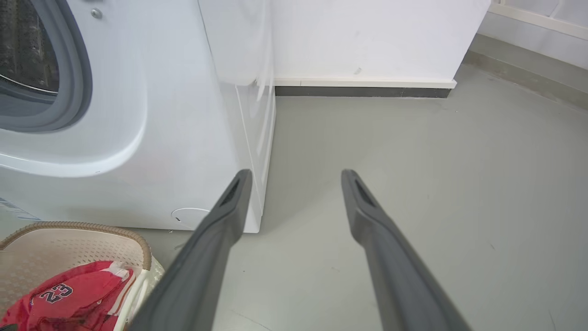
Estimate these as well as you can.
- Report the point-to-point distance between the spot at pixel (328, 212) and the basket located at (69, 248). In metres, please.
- 0.554 m
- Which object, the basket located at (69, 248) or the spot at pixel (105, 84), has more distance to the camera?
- The basket located at (69, 248)
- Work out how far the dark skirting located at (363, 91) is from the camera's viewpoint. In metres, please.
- 0.869 m
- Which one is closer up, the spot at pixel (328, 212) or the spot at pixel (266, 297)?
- The spot at pixel (266, 297)
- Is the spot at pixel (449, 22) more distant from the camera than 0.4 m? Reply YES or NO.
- YES
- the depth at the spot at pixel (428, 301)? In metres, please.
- 0.056 m
